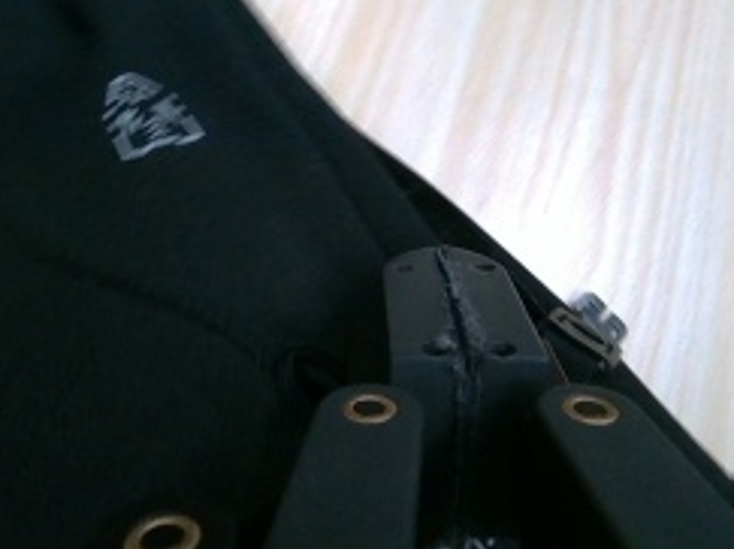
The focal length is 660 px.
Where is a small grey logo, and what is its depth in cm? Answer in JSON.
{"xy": [152, 116], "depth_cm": 11.2}
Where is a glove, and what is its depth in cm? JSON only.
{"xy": [13, 276], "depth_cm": 9.4}
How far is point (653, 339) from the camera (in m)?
0.141
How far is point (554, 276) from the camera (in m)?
0.140
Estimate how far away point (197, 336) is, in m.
0.097
